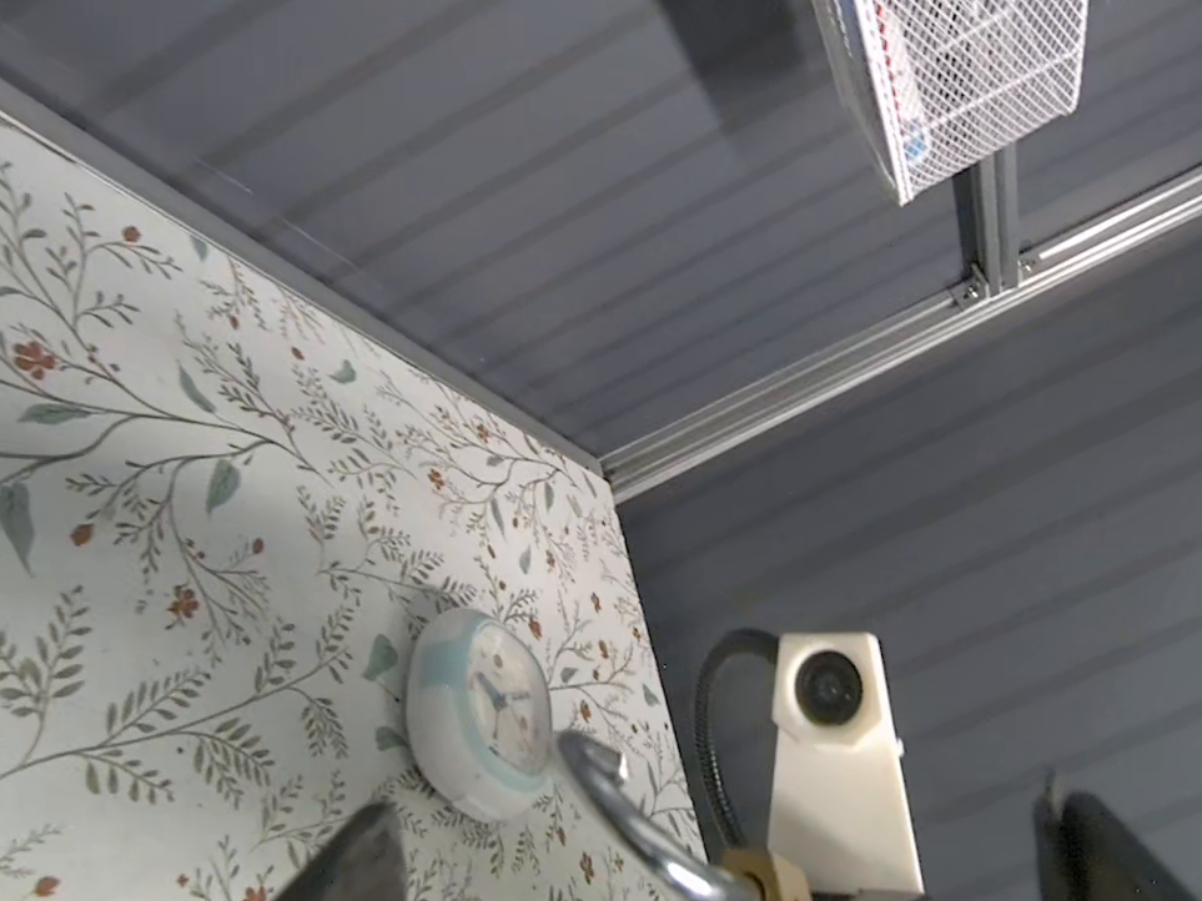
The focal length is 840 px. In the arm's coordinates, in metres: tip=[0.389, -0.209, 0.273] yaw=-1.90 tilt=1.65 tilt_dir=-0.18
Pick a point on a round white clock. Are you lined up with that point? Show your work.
Round white clock: at (478, 689)
Where the gripper would land, going straight down: left of the picture
Gap right in the picture ≈ 0.131 m
Gap up in the picture ≈ 0.326 m
Picture right, in the arm's axes = (cos(yaw), sin(yaw)) = (cos(-1.90), sin(-1.90)) = (-0.323, -0.946)
Picture up, in the arm's axes = (-sin(yaw), cos(yaw)) = (0.946, -0.323)
Move = gap right × picture right + gap up × picture up = 0.131 × (-0.323, -0.946) + 0.326 × (0.946, -0.323) = (0.266, -0.229) m
Target = tip + move = (0.389, -0.209) + (0.266, -0.229) = (0.655, -0.438) m
Distance to move = √(0.266² + (-0.229)²) = 0.351 m
Lined up (within 0.02 m)? 0.351 ≥ 0.02, so no
